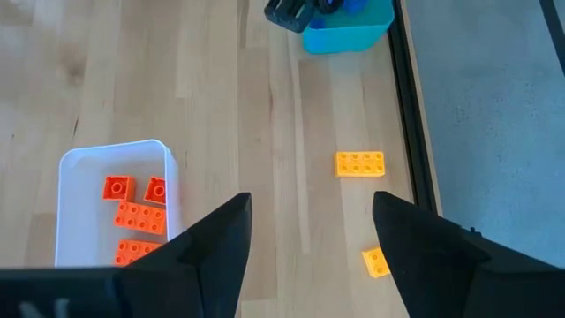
In the wrist view, the vertical jog that puts the tool tip in line with the small yellow studded plastic brick at (377,268) is 8 in down.
The fingertips would draw level with the small yellow studded plastic brick at (377,268) after a forward move of 8 in.
The lateral move that lines the hand up with the small yellow studded plastic brick at (377,268) is 4 in to the right.
